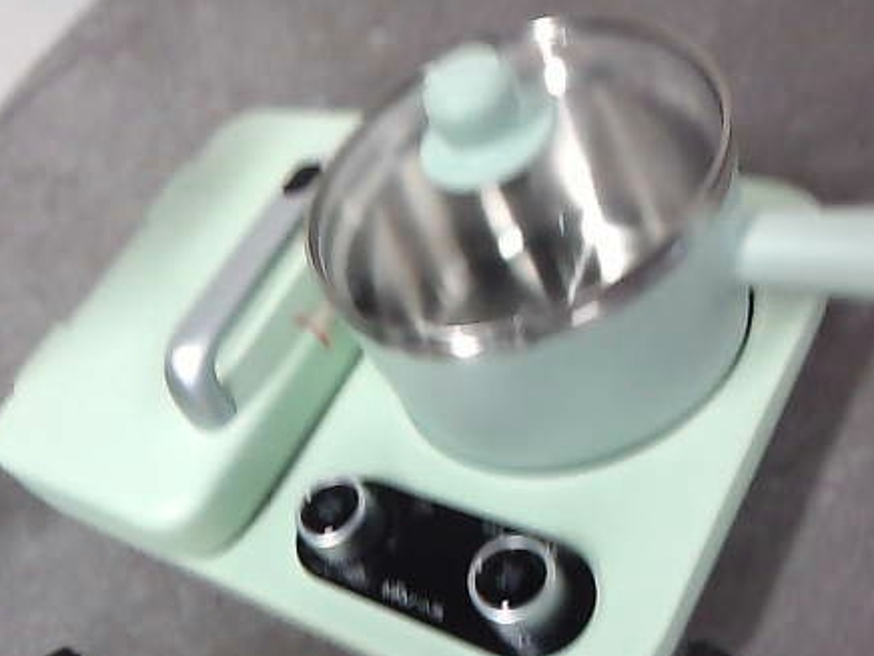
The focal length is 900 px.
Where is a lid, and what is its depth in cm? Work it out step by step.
Pixel: (516, 191)
Edges: (325, 282), (721, 84)
Size in the image = sqrt((721 - 325)^2 + (282 - 84)^2) = 443 px
Physical size ≈ 15.3 cm
Depth = focal length * physical size / size in the image = 900 * 15.3 / 443 = 31.1 cm
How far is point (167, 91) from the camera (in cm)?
77.1
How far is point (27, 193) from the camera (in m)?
0.77
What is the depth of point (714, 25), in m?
0.54
